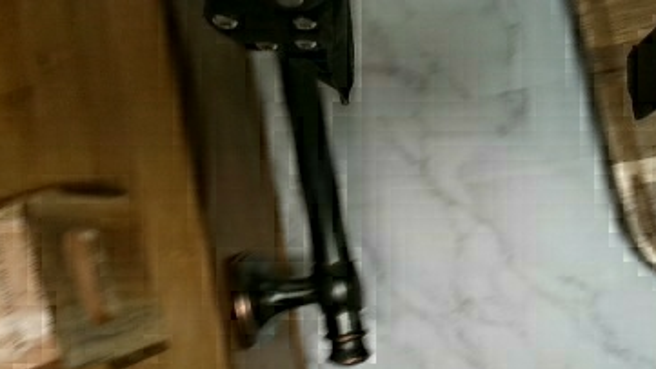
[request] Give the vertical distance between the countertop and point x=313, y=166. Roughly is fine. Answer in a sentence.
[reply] Measured up from the countertop, point x=313, y=166 is at 8 cm.
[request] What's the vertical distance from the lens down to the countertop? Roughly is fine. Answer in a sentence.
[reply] The camera is 37 cm above the countertop.
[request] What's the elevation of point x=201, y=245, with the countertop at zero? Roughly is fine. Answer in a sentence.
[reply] Relative to the countertop, the height of point x=201, y=245 is 13 cm.
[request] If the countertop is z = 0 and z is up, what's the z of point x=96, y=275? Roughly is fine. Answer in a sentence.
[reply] Point x=96, y=275 is 16 cm above the countertop.
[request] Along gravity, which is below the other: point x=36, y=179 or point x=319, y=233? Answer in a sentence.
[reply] The one that's lower is point x=319, y=233.
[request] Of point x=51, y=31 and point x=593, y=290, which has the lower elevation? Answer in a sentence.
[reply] The one that's lower is point x=593, y=290.
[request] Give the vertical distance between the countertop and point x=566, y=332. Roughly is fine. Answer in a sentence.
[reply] Point x=566, y=332 is 0 cm above the countertop.
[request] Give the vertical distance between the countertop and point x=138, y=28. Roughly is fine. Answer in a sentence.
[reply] Relative to the countertop, the height of point x=138, y=28 is 13 cm.
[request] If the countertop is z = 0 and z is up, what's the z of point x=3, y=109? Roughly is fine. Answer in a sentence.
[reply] Relative to the countertop, the height of point x=3, y=109 is 13 cm.
